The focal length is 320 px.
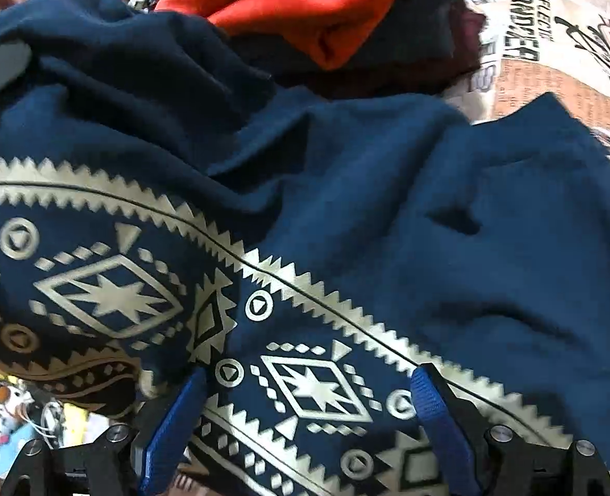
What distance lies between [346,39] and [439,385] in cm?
20.8

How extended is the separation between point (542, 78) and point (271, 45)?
241 millimetres

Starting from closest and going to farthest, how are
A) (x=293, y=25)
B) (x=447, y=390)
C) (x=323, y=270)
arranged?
(x=447, y=390)
(x=323, y=270)
(x=293, y=25)

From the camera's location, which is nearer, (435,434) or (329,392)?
(435,434)

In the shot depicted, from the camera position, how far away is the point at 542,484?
0.047 metres

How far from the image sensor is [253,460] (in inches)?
3.92

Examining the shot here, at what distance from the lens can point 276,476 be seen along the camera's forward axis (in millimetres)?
96

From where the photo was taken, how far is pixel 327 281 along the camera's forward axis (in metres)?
0.130

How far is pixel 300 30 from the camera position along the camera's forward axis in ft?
0.634

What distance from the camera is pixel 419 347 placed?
0.118m

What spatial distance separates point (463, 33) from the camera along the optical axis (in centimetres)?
20.1

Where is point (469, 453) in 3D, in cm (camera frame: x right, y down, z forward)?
(4.1, 4.9, 6.0)

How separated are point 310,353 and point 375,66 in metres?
0.228

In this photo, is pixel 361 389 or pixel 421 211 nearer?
pixel 361 389

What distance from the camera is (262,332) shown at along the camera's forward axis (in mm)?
123

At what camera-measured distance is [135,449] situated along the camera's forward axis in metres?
0.060

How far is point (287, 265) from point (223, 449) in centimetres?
7.9

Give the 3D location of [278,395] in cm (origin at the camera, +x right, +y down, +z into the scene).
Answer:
(-1.0, 5.5, 11.1)

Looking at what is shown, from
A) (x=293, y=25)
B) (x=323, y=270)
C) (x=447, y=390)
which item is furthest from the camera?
(x=293, y=25)

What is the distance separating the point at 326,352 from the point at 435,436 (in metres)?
0.054

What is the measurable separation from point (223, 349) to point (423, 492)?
94 millimetres

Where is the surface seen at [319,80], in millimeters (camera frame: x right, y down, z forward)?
(12, -152, 261)

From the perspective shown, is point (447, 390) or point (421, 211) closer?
point (447, 390)
